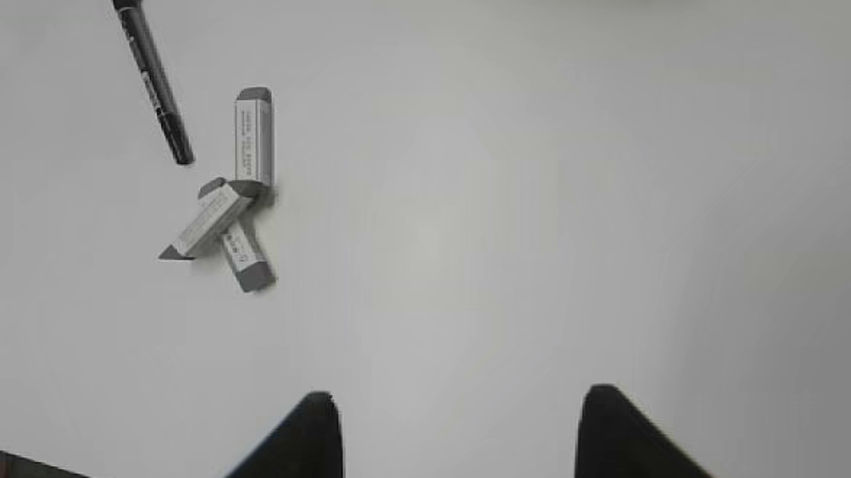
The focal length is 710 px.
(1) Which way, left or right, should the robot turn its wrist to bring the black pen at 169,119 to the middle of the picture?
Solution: left
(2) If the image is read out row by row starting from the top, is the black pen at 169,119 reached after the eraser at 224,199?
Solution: no
